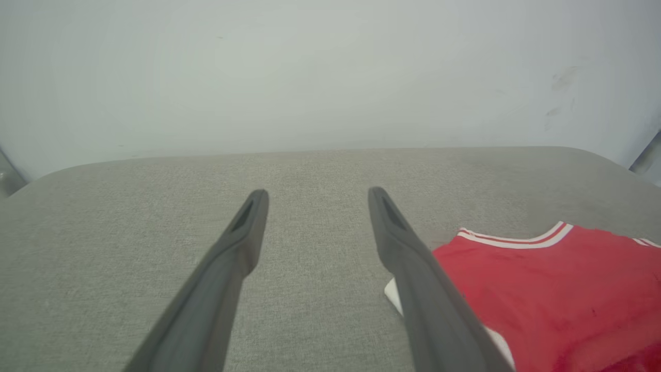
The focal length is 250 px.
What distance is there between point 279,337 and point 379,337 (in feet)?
0.259

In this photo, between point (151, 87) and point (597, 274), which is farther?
point (151, 87)

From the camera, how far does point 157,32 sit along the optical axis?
462 millimetres

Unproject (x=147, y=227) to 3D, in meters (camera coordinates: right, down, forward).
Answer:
(-0.202, 0.056, 0.279)

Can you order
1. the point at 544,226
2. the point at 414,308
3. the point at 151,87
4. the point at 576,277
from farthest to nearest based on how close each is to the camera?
the point at 151,87, the point at 544,226, the point at 576,277, the point at 414,308

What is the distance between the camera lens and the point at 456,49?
0.556m

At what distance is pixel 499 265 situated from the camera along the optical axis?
24.2 cm

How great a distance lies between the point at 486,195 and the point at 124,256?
0.442m

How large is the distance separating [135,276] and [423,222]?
0.993 feet

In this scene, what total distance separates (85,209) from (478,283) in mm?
450

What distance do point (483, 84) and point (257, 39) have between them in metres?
0.534

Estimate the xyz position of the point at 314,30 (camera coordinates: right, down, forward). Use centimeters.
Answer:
(-2.8, -29.2, 49.9)

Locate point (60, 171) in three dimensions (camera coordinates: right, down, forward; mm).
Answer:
(-444, -10, 398)

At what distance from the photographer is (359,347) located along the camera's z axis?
0.628ft

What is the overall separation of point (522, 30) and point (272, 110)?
59.7cm

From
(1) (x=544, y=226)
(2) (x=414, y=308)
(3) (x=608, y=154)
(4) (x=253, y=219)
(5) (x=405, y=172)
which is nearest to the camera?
(2) (x=414, y=308)

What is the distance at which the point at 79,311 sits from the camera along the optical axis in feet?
0.659

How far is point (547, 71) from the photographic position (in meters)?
0.615

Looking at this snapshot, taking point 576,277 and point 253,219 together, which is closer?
point 253,219

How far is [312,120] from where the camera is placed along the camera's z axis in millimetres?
604

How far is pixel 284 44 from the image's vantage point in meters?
0.505

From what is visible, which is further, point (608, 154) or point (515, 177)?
point (608, 154)

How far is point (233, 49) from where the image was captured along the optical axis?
0.497 m
